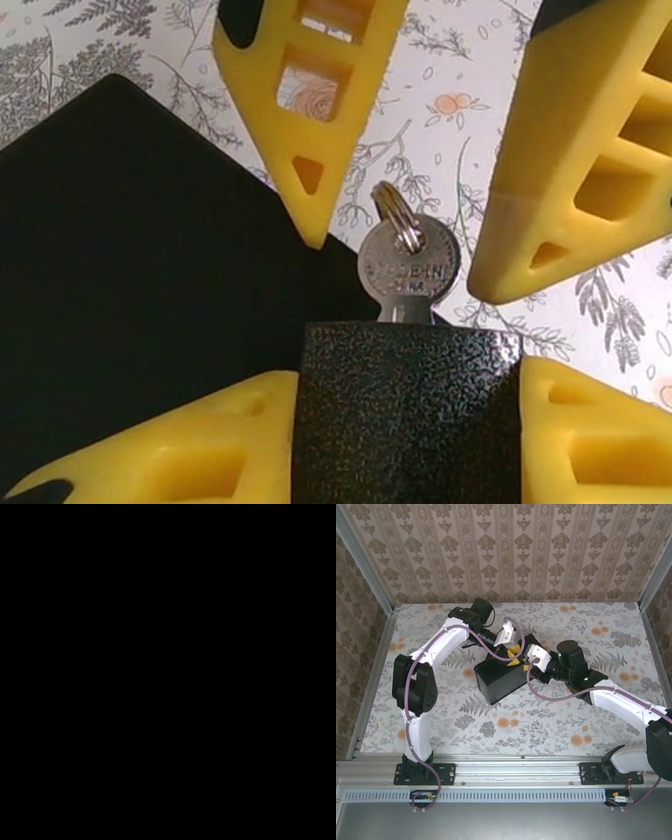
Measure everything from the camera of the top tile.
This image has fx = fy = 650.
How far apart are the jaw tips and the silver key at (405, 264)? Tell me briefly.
My estimate: 20 mm.

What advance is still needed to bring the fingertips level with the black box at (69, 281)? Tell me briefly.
Roughly 23 mm.

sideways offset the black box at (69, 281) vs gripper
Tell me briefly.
About 58 mm to the left, I think.

